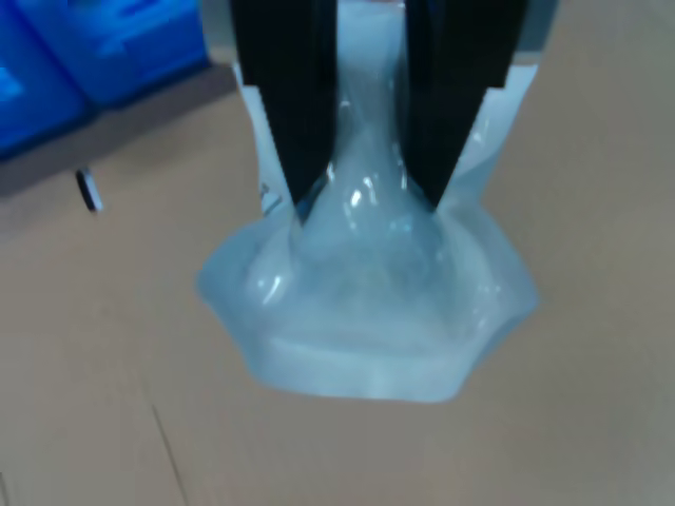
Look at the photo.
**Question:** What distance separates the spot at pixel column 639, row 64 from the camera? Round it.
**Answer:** about 34 cm

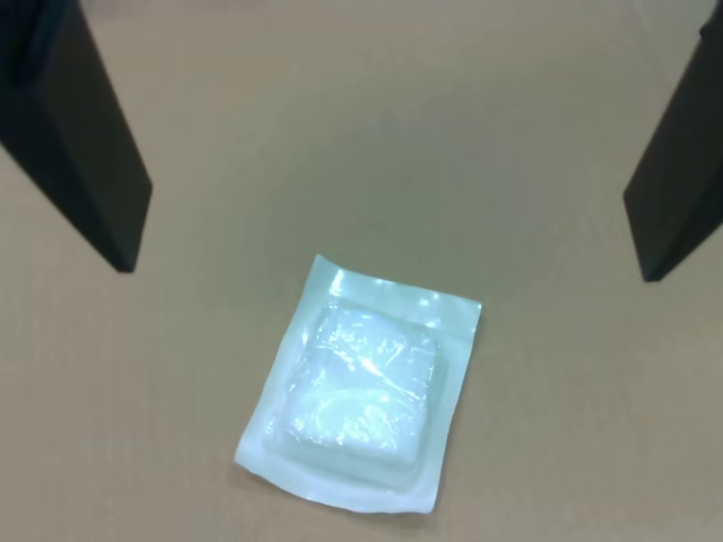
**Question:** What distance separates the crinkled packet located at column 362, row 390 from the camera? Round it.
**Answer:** about 23 cm

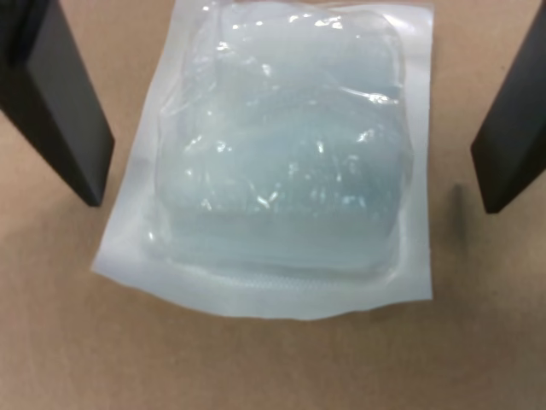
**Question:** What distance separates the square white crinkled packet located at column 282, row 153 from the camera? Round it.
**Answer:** about 10 cm

